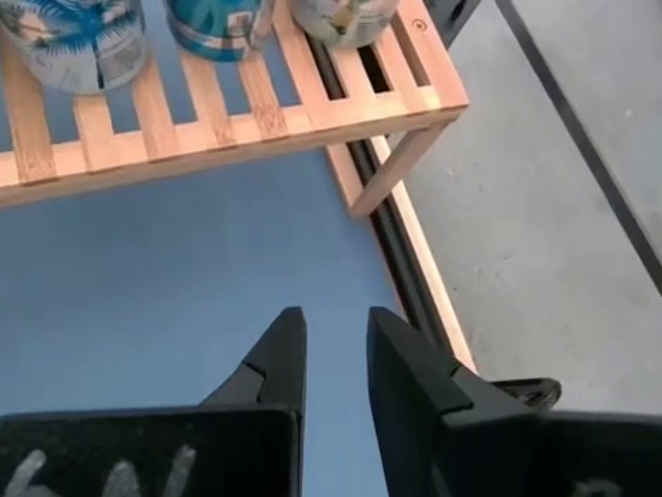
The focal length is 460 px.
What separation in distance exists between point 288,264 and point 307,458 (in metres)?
0.15

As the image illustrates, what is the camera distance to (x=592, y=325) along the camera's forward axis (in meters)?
1.45

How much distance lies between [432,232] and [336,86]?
1.21 meters

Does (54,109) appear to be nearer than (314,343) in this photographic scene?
Yes

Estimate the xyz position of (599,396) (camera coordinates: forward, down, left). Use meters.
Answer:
(1.363, 0.428, -0.774)

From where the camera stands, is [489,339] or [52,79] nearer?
[52,79]

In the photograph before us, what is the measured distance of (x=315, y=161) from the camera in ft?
1.39

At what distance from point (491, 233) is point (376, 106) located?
4.329 ft

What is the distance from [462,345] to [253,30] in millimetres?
288

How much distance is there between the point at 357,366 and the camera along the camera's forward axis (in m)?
0.37

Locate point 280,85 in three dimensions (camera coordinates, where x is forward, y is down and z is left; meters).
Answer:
(0.252, -0.091, 0.029)

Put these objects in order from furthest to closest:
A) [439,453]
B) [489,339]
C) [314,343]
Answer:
[489,339]
[314,343]
[439,453]

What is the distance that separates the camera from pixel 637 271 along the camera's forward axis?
61.67 inches

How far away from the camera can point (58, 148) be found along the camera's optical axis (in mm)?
192

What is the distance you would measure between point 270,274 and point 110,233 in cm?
13.2

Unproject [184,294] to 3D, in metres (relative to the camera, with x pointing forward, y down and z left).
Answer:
(0.349, 0.036, 0.116)

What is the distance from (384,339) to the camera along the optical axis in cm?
8.6

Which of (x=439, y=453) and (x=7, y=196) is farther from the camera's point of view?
(x=7, y=196)

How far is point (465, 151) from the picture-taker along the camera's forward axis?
1567mm

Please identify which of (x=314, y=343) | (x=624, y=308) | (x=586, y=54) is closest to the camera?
(x=314, y=343)

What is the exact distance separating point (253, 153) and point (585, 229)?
1614 mm

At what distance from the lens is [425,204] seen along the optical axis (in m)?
1.45

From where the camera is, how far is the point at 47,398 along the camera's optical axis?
0.970 ft
